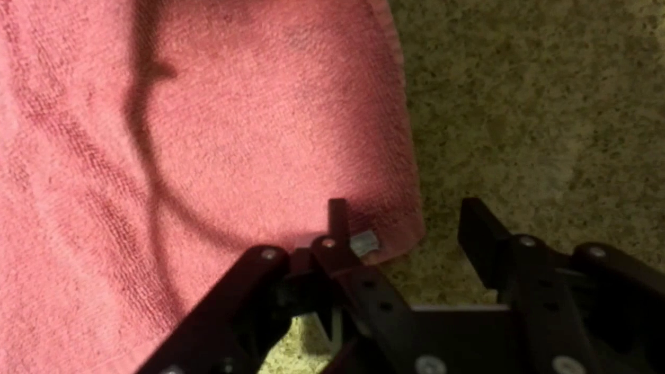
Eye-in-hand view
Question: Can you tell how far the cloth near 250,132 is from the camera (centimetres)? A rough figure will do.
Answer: 17

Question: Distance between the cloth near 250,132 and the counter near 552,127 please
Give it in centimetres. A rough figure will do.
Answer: 14

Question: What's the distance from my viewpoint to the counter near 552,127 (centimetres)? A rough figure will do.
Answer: 18

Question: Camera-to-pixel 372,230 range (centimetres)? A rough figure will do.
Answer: 17

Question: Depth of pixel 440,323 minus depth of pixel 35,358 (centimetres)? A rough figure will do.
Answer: -10

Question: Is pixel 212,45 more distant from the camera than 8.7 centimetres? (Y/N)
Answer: Y.

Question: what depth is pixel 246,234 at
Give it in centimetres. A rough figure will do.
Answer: 18

